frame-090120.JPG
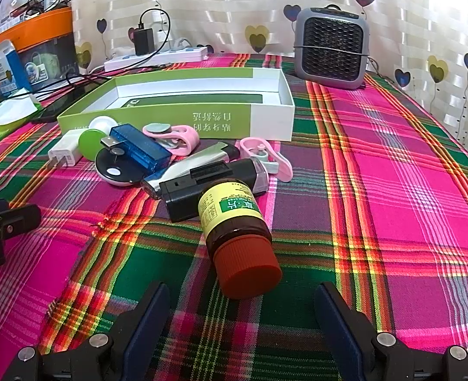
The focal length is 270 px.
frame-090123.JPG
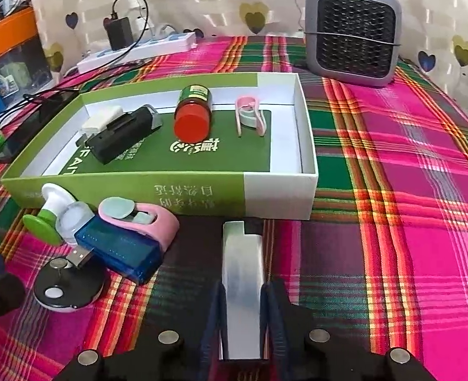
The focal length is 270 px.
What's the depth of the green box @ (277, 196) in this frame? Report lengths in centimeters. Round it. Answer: 14
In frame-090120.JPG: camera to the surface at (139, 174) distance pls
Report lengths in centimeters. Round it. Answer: 19
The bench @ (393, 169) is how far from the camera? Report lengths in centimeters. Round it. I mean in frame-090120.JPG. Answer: 21
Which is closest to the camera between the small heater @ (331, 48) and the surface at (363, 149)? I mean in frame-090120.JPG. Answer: surface at (363, 149)
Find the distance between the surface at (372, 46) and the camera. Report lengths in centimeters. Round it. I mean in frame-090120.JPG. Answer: 53
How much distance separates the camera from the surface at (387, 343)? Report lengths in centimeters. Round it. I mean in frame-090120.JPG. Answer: 6
